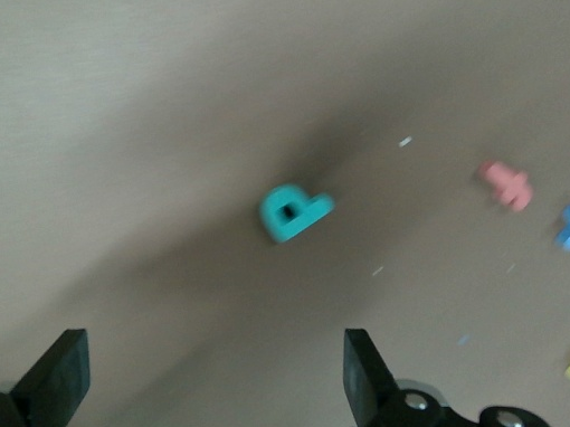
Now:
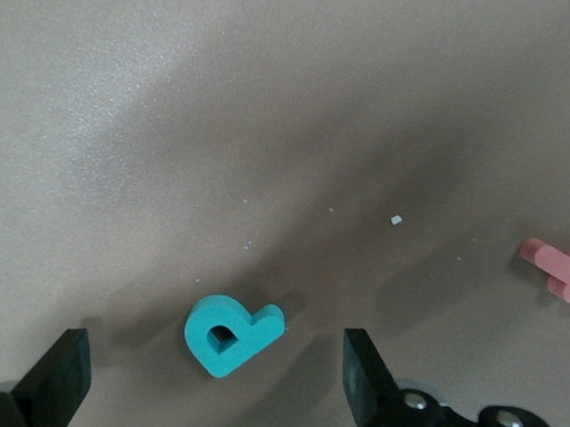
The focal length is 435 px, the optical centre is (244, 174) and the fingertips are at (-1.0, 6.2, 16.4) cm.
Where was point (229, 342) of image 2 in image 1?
[292, 217]
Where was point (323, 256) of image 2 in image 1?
[356, 163]
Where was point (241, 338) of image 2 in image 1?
[301, 214]
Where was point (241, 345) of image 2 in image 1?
[302, 218]
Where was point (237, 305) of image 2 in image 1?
[298, 192]
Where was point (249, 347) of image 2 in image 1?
[306, 219]
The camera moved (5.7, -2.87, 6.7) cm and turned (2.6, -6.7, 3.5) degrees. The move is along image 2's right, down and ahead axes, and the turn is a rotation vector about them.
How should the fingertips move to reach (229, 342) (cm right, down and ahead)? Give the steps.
In image 1: (292, 217)
Lens distortion: small
Without the rotation = (292, 217) rotated by (-2.6, 6.7, -3.5) degrees = (348, 233)
Parallax in x = 348 − 229 = 119 px
Pixels from centre = 348 − 244 = 104 px
Depth = (focal length × move right − pixels from centre × move ahead) ÷ parallax = (435 × 5.7 − 104 × 6.7) ÷ 119 = (2479.5 − 696.8) ÷ 119 = 1782.7 ÷ 119 = 15.0 cm
Right of the camera = (x − centre x) × depth ÷ focal length = (229 − 244) × 15.0 ÷ 435 = -0.5 cm
Down from the camera = (y − centre y) × depth ÷ focal length = (342 − 174) × 15.0 ÷ 435 = 5.8 cm
Offset = (right, down, depth) − fingertips = (-0.5, 5.8, 15.0) − (-1.0, 6.2, 16.4) = (0.5, -0.4, -1.4) cm
Between the fingers? yes
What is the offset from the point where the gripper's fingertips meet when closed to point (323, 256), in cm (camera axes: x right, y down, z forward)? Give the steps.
In image 1: (356, 163)
Lens distortion: small
Without the rotation = (356, 163) rotated by (-2.6, 6.7, -3.5) degrees = (412, 174)
Parallax in x = 412 − 323 = 89 px
Pixels from centre = 412 − 244 = 168 px
Depth = (focal length × move right − pixels from centre × move ahead) ÷ parallax = (435 × 5.7 − 168 × 6.7) ÷ 89 = (2479.5 − 1125.6) ÷ 89 = 1353.9 ÷ 89 = 15.2 cm
Right of the camera = (x − centre x) × depth ÷ focal length = (323 − 244) × 15.2 ÷ 435 = 2.8 cm
Down from the camera = (y − centre y) × depth ÷ focal length = (256 − 174) × 15.2 ÷ 435 = 2.9 cm
Offset = (right, down, depth) − fingertips = (2.8, 2.9, 15.2) − (-1.0, 6.2, 16.4) = (3.8, -3.3, -1.2) cm
Between the fingers? no
